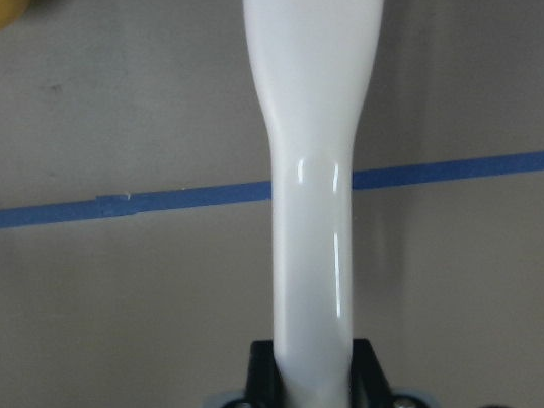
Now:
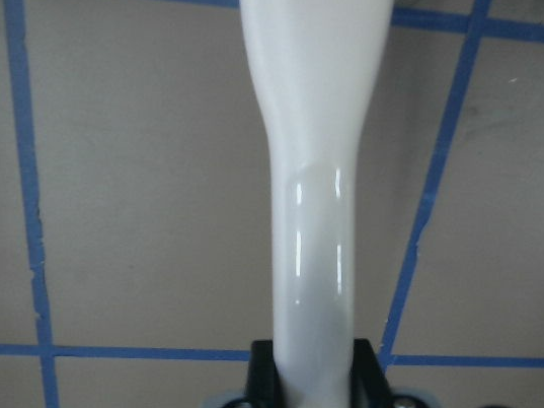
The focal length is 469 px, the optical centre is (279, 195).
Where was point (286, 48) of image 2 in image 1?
moved
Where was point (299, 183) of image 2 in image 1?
moved
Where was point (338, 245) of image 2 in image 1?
moved
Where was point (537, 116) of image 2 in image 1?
out of view
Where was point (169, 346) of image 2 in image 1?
[481, 155]
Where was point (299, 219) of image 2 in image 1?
moved
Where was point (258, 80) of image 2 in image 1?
moved
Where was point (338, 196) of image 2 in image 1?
moved
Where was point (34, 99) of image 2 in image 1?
out of view
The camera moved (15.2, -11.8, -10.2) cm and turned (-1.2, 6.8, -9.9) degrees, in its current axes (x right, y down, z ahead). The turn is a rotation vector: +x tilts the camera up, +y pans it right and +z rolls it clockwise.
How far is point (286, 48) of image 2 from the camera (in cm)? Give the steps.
Match in image 1: it moved, so can't triangulate
Estimated depth ≈ 12.0 cm
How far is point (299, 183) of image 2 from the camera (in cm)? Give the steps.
Match in image 1: it moved, so can't triangulate
Estimated depth ≈ 12.5 cm
